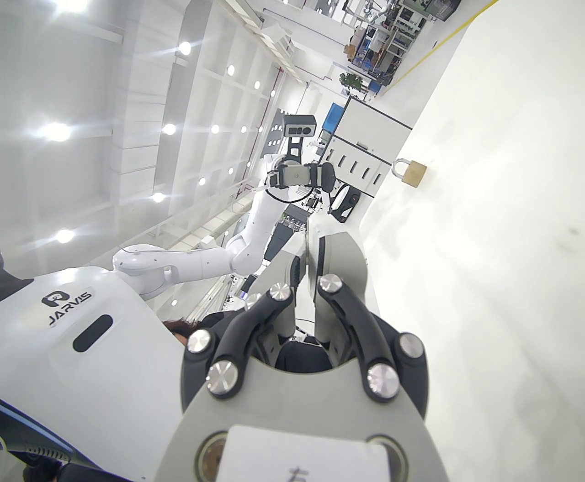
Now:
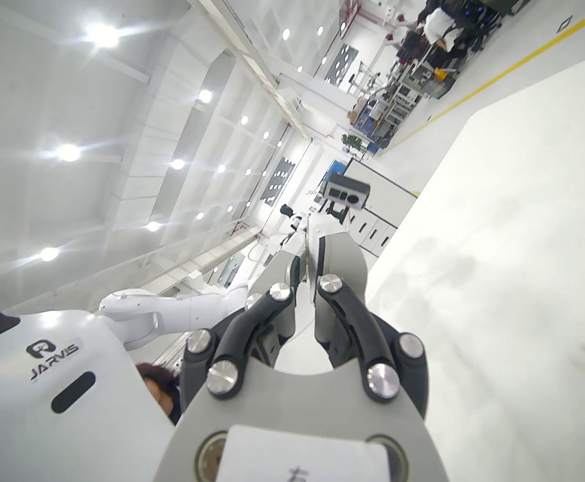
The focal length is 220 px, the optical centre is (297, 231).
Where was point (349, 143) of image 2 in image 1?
[348, 84]
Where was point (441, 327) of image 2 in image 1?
[428, 240]
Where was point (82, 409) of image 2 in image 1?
[105, 346]
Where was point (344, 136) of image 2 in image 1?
[343, 75]
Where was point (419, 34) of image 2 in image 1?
out of view
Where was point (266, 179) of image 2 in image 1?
[263, 135]
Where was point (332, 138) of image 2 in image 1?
[330, 80]
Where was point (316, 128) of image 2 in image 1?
[310, 70]
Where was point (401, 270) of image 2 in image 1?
[395, 198]
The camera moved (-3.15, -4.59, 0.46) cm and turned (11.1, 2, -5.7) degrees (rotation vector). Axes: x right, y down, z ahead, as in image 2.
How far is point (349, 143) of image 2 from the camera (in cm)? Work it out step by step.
Same point in image 1: (348, 84)
Lens distortion: small
Without the rotation = (348, 84) rotated by (-11.1, -2, 5.7) degrees = (346, 145)
Disparity in x = 346 − 349 = -3 px, too small to triangulate
Estimated depth ≈ 614.6 cm
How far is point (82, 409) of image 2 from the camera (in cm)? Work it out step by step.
Same point in image 1: (105, 346)
Lens distortion: too large to triangulate
Estimated depth ≈ 26.9 cm
